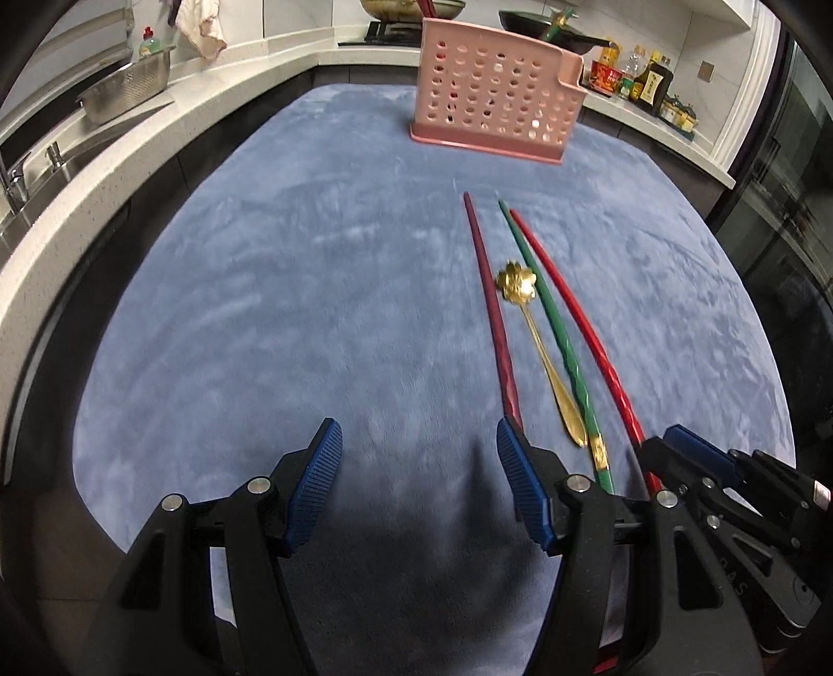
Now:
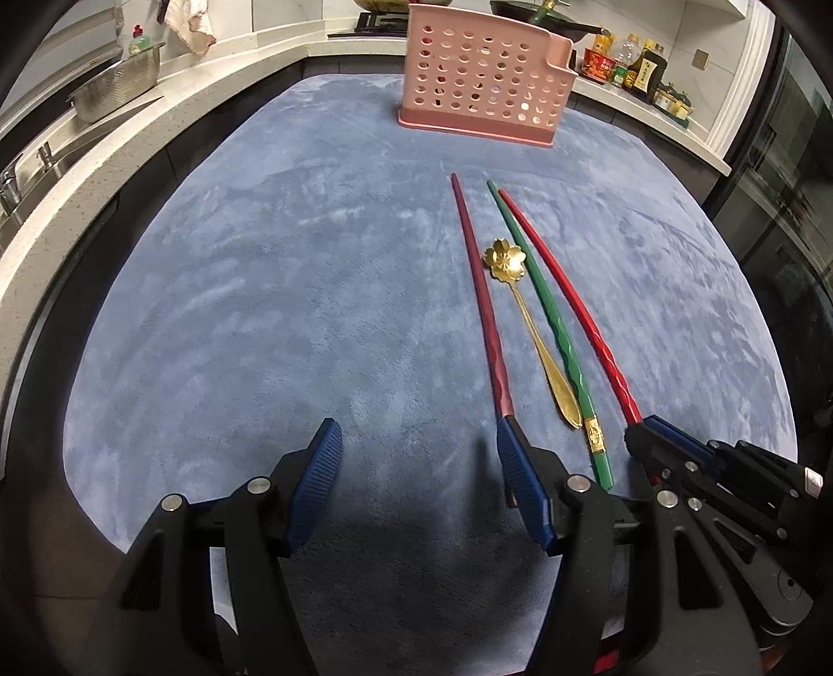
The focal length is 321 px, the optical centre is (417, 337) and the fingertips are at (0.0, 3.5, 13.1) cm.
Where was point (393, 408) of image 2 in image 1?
[409, 427]
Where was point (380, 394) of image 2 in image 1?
[396, 413]
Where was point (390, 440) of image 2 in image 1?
[406, 457]
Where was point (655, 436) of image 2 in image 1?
[671, 450]
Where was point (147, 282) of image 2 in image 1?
[160, 293]
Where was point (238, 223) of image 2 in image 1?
[252, 237]
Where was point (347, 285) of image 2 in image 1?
[363, 305]
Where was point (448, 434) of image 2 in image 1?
[462, 453]
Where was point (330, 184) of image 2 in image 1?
[344, 200]
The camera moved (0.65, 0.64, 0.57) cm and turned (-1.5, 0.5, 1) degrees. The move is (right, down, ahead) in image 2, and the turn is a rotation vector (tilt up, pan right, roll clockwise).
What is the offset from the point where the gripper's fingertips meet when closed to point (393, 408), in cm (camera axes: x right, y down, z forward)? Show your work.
Match in image 1: (409, 427)
Lens distortion: small
Without the rotation = (409, 427) rotated by (1.5, -0.5, -1) degrees = (408, 418)
Parallax in x = 408 − 393 = 15 px
Pixels from centre = 408 − 417 = -9 px
Depth = (focal length × move right − pixels from centre × move ahead) ÷ parallax = (321 × 0.65 − (-9) × 0.57) ÷ 15 = (208.65 − (-5.13)) ÷ 15 = 213.78 ÷ 15 = 14.3 cm
Right of the camera = (x − centre x) × depth ÷ focal length = (393 − 417) × 14.3 ÷ 321 = -1.1 cm
Down from the camera = (y − centre y) × depth ÷ focal length = (408 − 337) × 14.3 ÷ 321 = 3.2 cm
Offset = (right, down, depth) − fingertips = (-1.1, 3.2, 14.3) − (0.0, 3.5, 13.1) = (-1.1, -0.3, 1.2) cm
Would closing now pinch that exact spot? maybe
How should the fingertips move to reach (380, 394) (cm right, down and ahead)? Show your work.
Match in image 1: (396, 413)
Lens distortion: small
Without the rotation = (396, 413) rotated by (1.5, -0.5, -1) degrees = (395, 405)
Parallax in x = 395 − 380 = 15 px
Pixels from centre = 395 − 417 = -22 px
Depth = (focal length × move right − pixels from centre × move ahead) ÷ parallax = (321 × 0.65 − (-22) × 0.57) ÷ 15 = (208.65 − (-12.54)) ÷ 15 = 221.19 ÷ 15 = 14.7 cm
Right of the camera = (x − centre x) × depth ÷ focal length = (380 − 417) × 14.7 ÷ 321 = -1.7 cm
Down from the camera = (y − centre y) × depth ÷ focal length = (394 − 337) × 14.7 ÷ 321 = 2.6 cm
Offset = (right, down, depth) − fingertips = (-1.7, 2.6, 14.7) − (0.0, 3.5, 13.1) = (-1.7, -0.9, 1.6) cm
Would closing now pinch that exact spot? no
